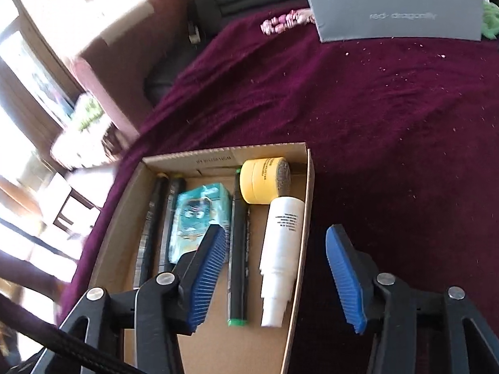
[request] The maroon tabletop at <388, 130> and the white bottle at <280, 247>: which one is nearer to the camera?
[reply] The white bottle.
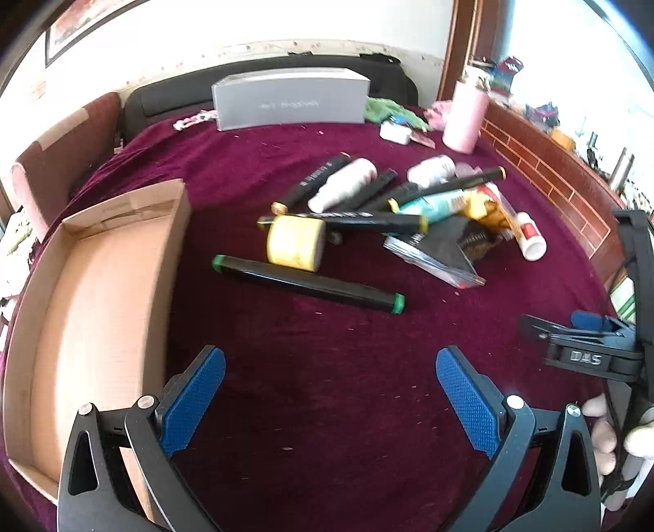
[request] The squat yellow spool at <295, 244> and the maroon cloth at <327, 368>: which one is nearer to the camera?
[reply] The maroon cloth.
